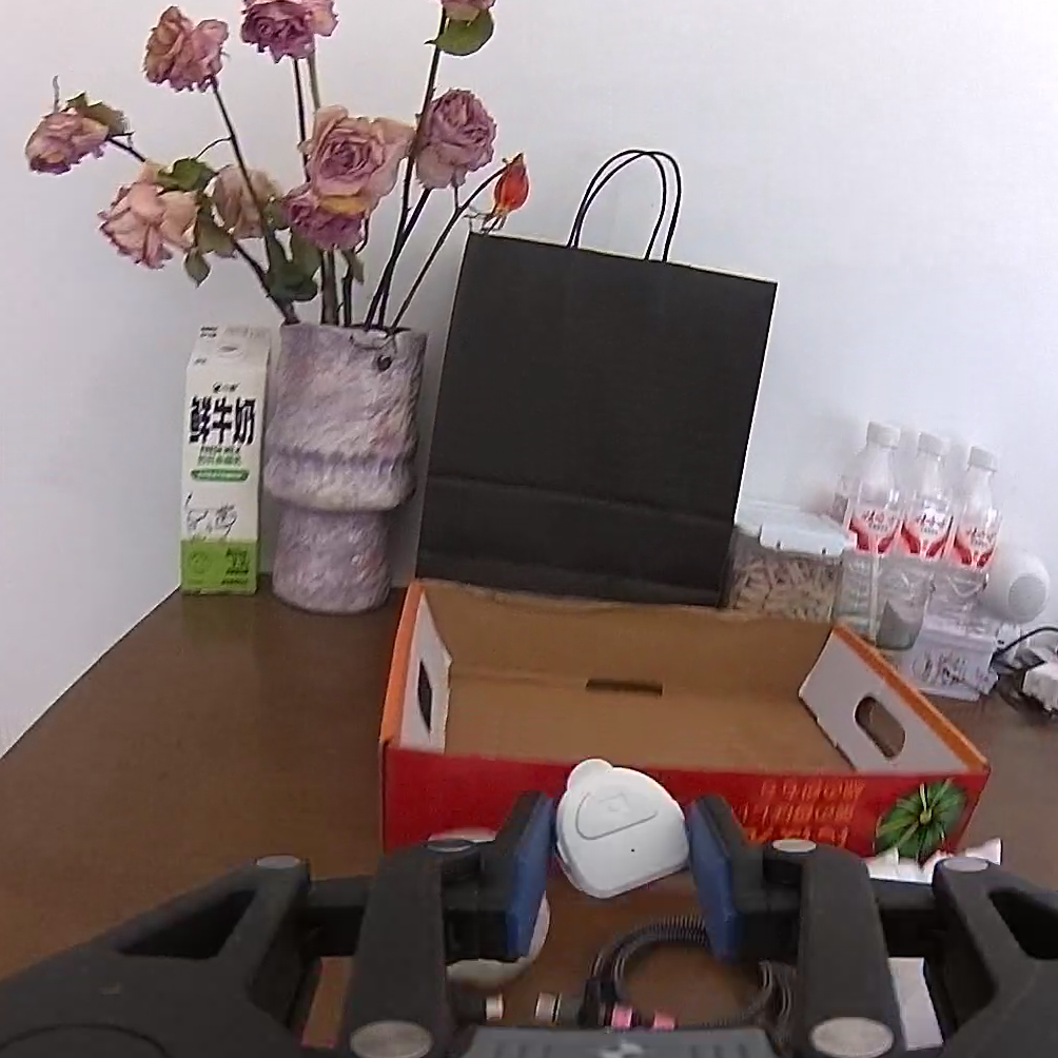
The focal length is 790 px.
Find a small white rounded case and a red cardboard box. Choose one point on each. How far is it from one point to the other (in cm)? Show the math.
Small white rounded case: at (620, 839), depth ≈ 14.2 cm
Red cardboard box: at (683, 724), depth ≈ 56.0 cm
Offset across the image ≈ 5.5 cm
Depth offset = 56.0 − 14.2 = 41.8 cm
Straight-line distance = √(offset across the image² + depth offset²) = √(5.5² + 41.8²) = 42.2 cm
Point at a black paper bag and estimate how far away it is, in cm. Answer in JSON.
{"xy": [600, 430], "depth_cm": 61.7}
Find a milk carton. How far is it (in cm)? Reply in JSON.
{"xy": [222, 462], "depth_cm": 60.0}
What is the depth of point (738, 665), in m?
0.604
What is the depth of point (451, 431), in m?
0.604
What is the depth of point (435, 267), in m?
0.647
